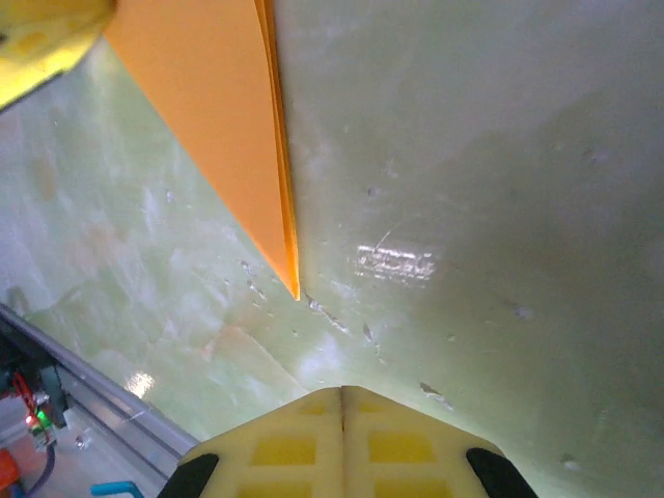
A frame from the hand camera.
Comparing how far the point at (383, 164) and the point at (441, 472) are from the camera, the farther is the point at (383, 164).
Comparing how far the point at (619, 144) and the point at (356, 150) are from the camera, the farther is the point at (356, 150).
Comparing how far the point at (101, 154) and the point at (632, 479) are from the camera, the farther is the point at (101, 154).
